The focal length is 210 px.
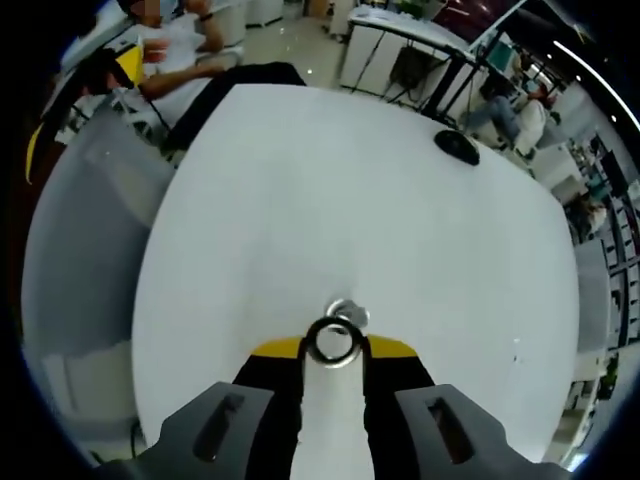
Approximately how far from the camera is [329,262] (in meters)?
0.232

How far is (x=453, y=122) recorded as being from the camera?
1.291 metres

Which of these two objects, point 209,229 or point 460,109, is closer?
point 209,229

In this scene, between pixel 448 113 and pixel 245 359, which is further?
pixel 448 113

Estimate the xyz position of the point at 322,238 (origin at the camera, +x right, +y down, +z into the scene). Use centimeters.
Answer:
(-0.6, -0.7, 23.9)

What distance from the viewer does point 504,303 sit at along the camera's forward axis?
251 millimetres

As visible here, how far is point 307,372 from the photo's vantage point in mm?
190

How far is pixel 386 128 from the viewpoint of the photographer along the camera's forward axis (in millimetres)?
321

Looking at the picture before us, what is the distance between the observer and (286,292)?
8.45 inches

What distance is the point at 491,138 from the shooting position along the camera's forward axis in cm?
137.5

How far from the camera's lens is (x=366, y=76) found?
148.0cm

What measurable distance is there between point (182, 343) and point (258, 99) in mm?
400

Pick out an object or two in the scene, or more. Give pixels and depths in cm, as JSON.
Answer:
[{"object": "washer", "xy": [332, 343], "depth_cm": 20.4}]

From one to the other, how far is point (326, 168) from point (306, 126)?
0.092 m

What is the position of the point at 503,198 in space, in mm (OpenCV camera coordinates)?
(374, -98, 329)

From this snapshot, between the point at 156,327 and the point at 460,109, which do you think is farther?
the point at 460,109

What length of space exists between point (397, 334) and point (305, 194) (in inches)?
7.81

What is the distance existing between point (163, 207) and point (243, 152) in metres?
0.138
